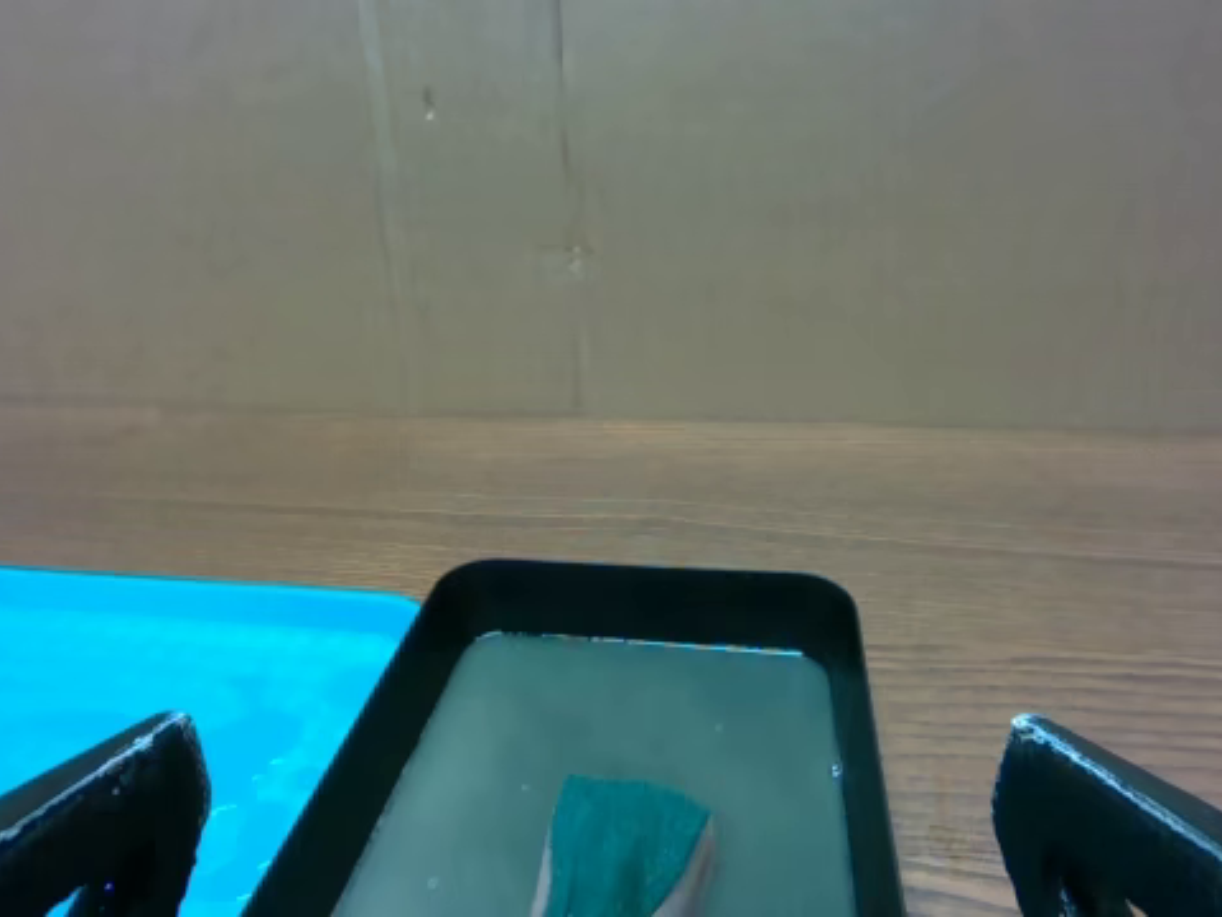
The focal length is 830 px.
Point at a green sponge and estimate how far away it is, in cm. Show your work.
Location: (630, 839)
Edges: (548, 846), (711, 846)
Size in pixels = 711 - 548 = 163 px
Actual size ~ 5.4 cm
Distance = focal length * actual size / size in pixels = 830 * 5.4 / 163 = 27.5 cm
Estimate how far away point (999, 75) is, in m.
0.505
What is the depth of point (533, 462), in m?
0.585
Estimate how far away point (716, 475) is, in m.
0.552
